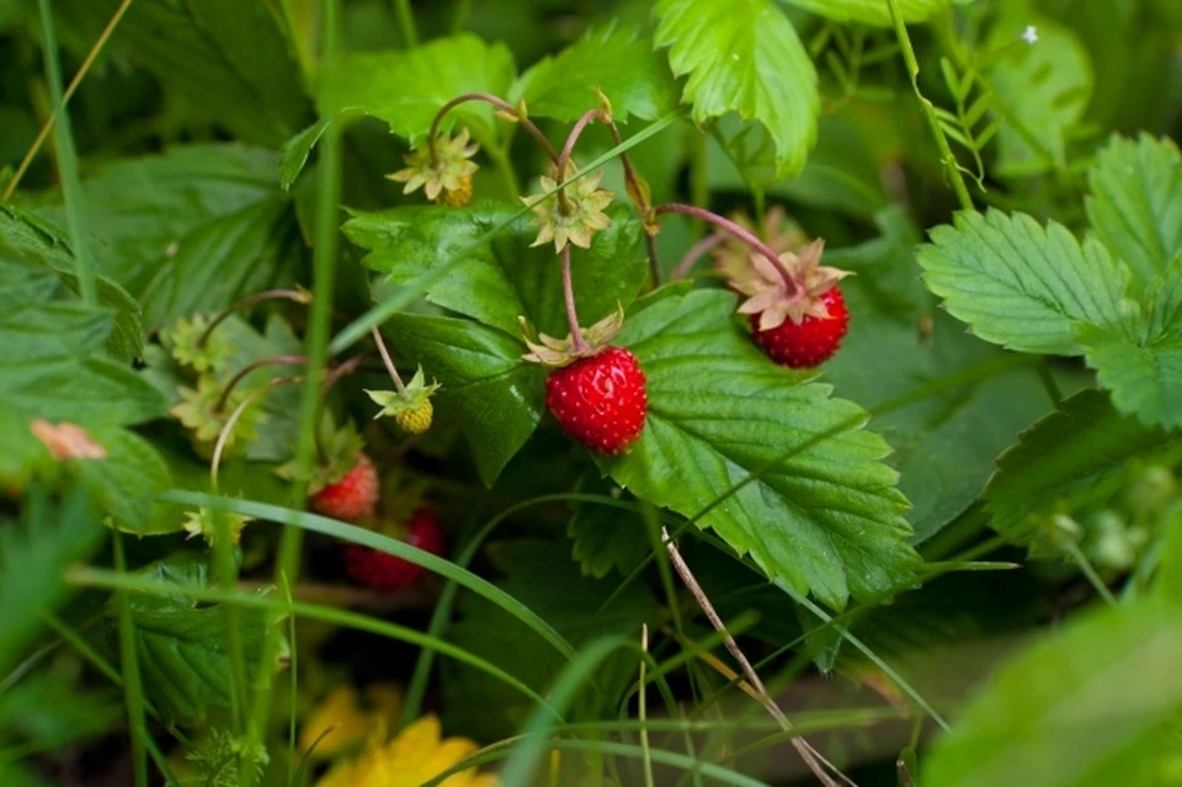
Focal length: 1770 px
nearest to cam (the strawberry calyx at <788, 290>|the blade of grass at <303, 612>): The blade of grass
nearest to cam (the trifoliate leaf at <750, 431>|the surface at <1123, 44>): The trifoliate leaf at <750, 431>
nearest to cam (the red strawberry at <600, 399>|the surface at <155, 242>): The red strawberry at <600, 399>
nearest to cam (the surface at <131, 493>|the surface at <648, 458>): The surface at <131, 493>
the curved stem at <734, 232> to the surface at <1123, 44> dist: 12.0 cm
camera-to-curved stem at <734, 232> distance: 21.7 cm
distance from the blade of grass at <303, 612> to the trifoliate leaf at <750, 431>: 6.4 cm
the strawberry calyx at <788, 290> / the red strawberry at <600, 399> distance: 3.1 cm
